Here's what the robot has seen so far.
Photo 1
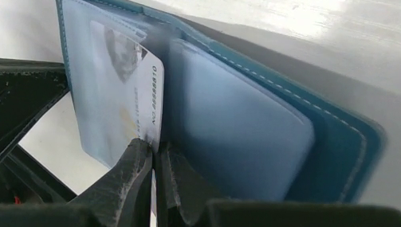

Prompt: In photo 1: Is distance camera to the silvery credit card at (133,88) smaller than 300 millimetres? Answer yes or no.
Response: Yes.

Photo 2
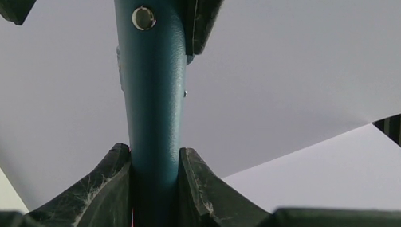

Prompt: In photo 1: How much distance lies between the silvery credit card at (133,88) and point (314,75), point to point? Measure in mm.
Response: The straight-line distance between the silvery credit card at (133,88) and point (314,75) is 68 millimetres.

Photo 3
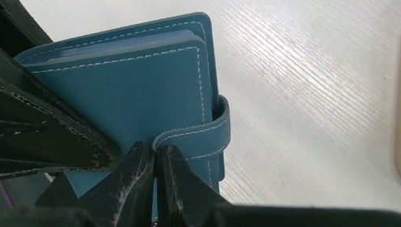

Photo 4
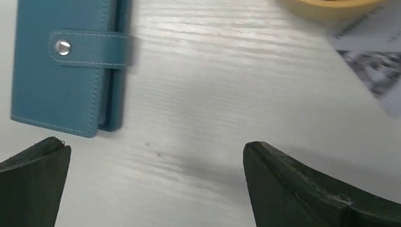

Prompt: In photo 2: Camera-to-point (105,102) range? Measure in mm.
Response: Point (105,102) has a depth from the camera of 757 millimetres.

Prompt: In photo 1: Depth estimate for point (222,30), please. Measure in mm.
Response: Seen from the camera, point (222,30) lies at a depth of 123 millimetres.

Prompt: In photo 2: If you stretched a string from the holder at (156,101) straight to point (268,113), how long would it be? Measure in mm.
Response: Going straight from the holder at (156,101) to point (268,113) covers 785 millimetres.

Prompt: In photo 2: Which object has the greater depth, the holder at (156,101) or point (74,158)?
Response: Of the holder at (156,101) and point (74,158), the one farther from the camera is point (74,158).

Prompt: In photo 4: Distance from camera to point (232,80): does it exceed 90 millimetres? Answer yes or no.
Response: Yes.

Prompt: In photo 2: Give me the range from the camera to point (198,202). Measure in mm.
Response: The camera is separated from point (198,202) by 82 millimetres.

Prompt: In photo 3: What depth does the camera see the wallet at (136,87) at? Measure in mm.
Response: The wallet at (136,87) sits 128 millimetres from the camera.

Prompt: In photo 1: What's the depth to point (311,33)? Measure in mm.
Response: The camera is separated from point (311,33) by 105 millimetres.

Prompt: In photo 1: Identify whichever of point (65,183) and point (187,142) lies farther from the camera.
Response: Between point (65,183) and point (187,142), the greater distance from the camera belongs to point (65,183).

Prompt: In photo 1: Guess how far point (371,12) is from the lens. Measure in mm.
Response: Judging by eye, point (371,12) is 93 millimetres from the camera.

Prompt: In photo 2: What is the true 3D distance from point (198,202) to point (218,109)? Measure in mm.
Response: From point (198,202) to point (218,109) it is 738 millimetres.

